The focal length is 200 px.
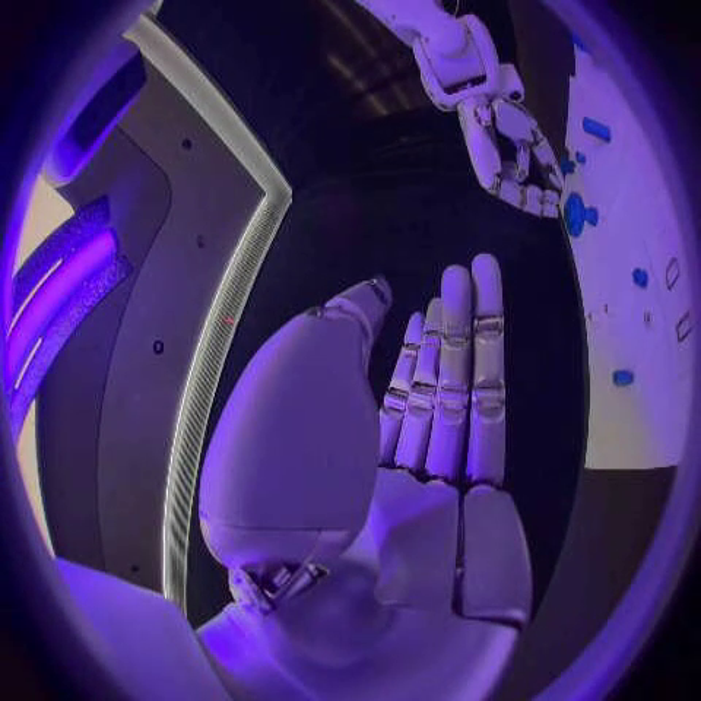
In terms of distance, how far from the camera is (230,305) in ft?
3.84

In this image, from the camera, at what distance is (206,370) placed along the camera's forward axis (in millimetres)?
1067

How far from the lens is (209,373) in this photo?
107.9 centimetres

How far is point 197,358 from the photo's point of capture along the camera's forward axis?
104.6 cm
